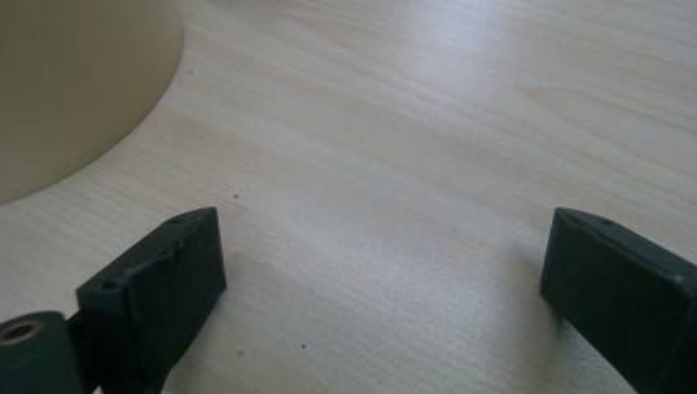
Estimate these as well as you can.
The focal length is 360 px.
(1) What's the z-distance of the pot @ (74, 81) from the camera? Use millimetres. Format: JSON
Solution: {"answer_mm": 100}
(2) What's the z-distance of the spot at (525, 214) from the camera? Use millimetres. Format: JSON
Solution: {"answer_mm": 110}
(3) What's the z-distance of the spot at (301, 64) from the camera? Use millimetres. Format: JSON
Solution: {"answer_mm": 138}
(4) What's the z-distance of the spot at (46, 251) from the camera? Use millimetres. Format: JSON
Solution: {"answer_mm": 106}
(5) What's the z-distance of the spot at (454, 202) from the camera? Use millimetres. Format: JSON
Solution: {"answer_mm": 112}
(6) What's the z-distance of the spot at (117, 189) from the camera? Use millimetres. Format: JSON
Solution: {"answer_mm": 114}
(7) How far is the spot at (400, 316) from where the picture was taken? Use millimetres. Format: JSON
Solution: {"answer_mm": 97}
